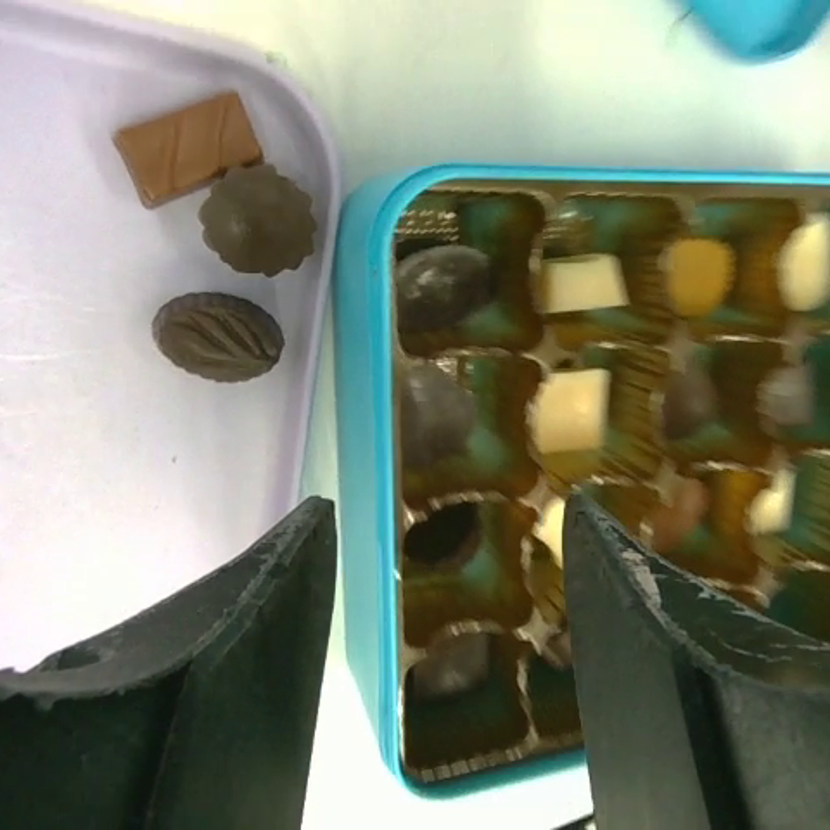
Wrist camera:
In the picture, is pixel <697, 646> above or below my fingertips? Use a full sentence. In the picture, pixel <697, 646> is below the fingertips.
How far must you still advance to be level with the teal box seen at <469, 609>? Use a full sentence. Depth-wise, along the approach, the teal box seen at <469, 609> lies in front of the fingers by 2.1 cm.
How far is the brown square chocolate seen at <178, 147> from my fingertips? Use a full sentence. From the end effector fingertips to the brown square chocolate seen at <178, 147> it is 12.1 cm.
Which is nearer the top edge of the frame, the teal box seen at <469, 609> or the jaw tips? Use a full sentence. The jaw tips are nearer the top of the frame than the teal box seen at <469, 609>.
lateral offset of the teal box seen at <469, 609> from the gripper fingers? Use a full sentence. I need to move sideways to line up with the teal box seen at <469, 609>, and the move is 0.6 cm right.
